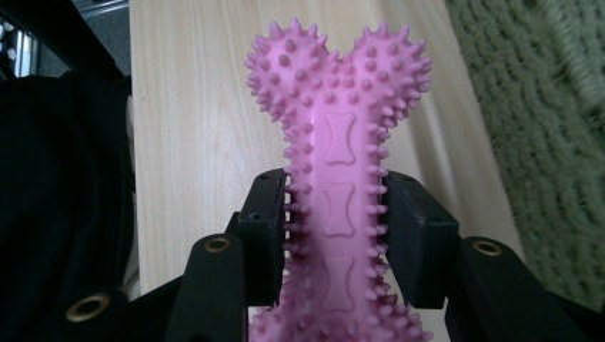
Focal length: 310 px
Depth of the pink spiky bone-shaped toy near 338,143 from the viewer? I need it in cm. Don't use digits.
Seven centimetres.
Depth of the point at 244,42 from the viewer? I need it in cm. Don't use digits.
Twenty-three centimetres.
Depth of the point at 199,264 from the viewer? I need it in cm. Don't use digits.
Six centimetres.
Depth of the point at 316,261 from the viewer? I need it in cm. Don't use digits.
Seven centimetres.
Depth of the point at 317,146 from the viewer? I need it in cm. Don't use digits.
Eight centimetres.
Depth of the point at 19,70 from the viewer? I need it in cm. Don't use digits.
One hundred twenty-three centimetres.
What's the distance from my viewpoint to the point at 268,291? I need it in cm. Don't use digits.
Seven centimetres.
